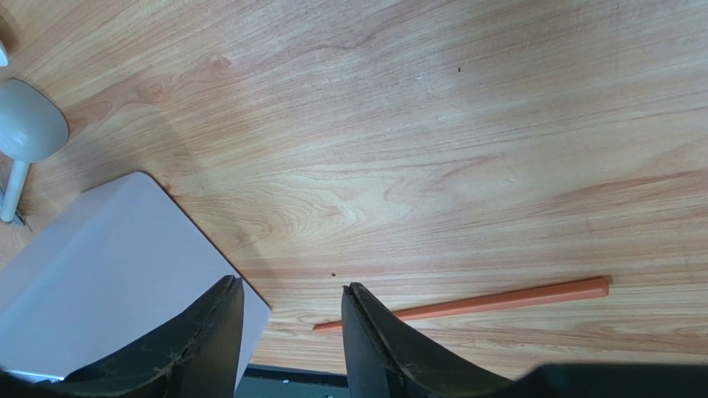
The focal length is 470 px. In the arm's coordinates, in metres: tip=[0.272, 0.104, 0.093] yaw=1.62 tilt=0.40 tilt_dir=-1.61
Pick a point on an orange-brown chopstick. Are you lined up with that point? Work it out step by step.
Orange-brown chopstick: at (591, 288)
Spot straight below the gripper: (365, 138)
Offset right in the picture ≈ 0.110 m
Offset up in the picture ≈ -0.047 m
Picture right, in the arm's axes = (cos(yaw), sin(yaw)) = (cos(1.62), sin(1.62)) = (-0.049, 0.999)
Picture up, in the arm's axes = (-sin(yaw), cos(yaw)) = (-0.999, -0.049)
Move = offset right · picture right + offset up · picture up = 0.110 · (-0.049, 0.999) + (-0.047) · (-0.999, -0.049) = (0.042, 0.112) m
Target = tip + move = (0.272, 0.104) + (0.042, 0.112) = (0.314, 0.216) m
Distance to move = √(0.042² + 0.112²) = 0.120 m
Lined up (within 0.02 m)? 0.120 ≥ 0.02, so no
